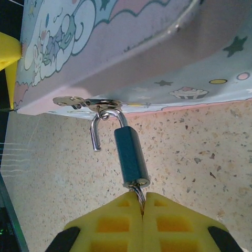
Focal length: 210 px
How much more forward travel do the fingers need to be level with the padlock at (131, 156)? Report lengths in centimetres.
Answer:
0.9 cm
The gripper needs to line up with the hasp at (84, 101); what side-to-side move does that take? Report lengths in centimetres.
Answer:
Left 2.9 cm
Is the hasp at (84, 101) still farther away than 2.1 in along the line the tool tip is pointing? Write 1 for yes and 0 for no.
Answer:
0
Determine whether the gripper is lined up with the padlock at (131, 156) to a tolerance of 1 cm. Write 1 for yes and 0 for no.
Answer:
0
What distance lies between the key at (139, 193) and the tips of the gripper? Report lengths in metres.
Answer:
0.009 m
